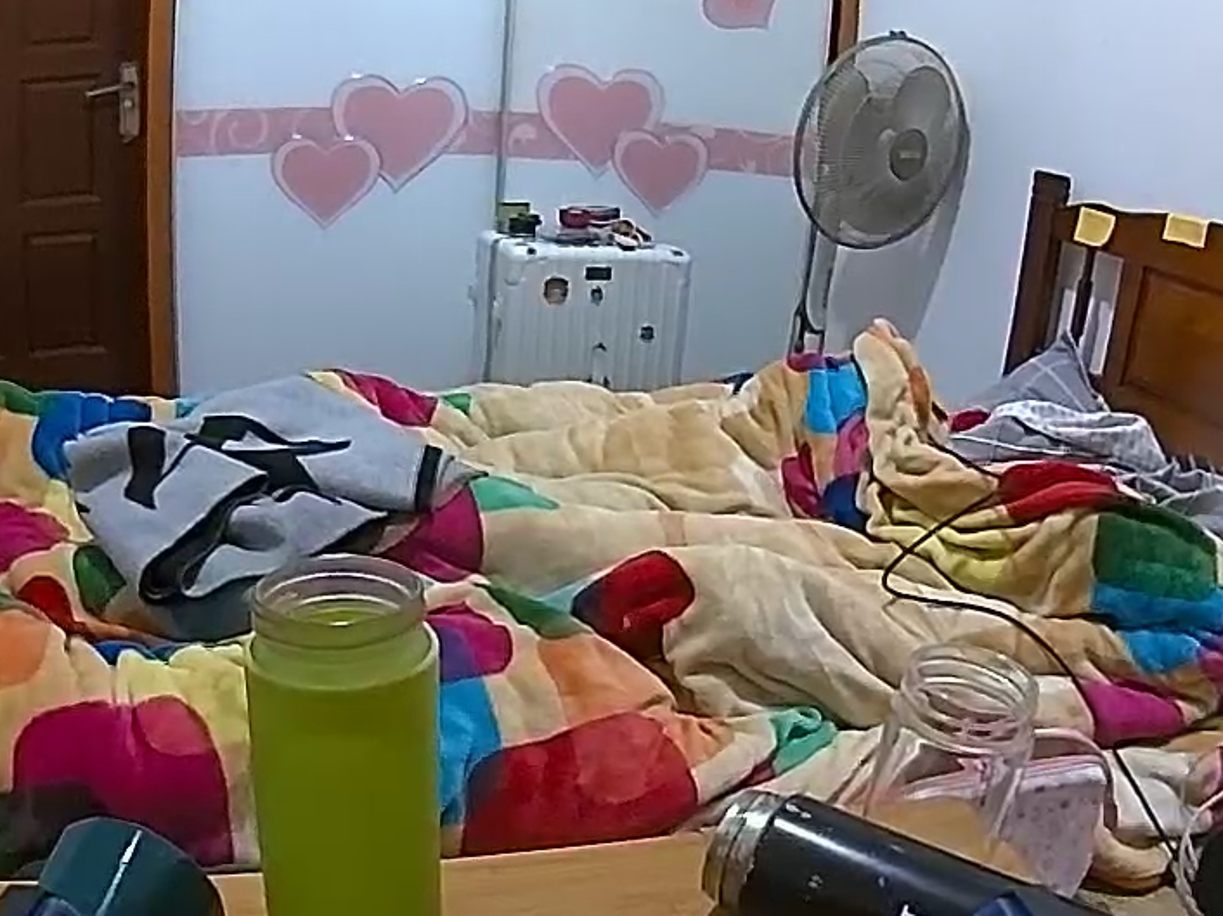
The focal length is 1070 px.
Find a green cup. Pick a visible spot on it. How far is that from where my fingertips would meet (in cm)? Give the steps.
Where the fingertips would meet: pixel (529, 874), depth ≈ 13.1 cm
Green cup: pixel (345, 806), depth ≈ 32.9 cm
Ahead = object depth - fingertip depth = 32.9 - 13.1 = 19.8 cm
Right of the fingertips ≈ -5.8 cm
Down from the fingertips ≈ 3.1 cm
Total distance = sqrt(ahead^2 + right^2 + down^2) = sqrt(19.8^2 + (-5.8)^2 + 3.1^2) = 20.9 cm
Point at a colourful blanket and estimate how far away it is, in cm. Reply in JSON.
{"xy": [532, 601], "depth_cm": 80.9}
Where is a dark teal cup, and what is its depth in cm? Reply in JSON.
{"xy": [137, 915], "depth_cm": 35.5}
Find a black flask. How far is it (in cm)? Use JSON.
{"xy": [861, 901], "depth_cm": 40.0}
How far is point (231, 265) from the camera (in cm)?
216.0
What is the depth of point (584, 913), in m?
0.466
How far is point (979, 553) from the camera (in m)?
0.959
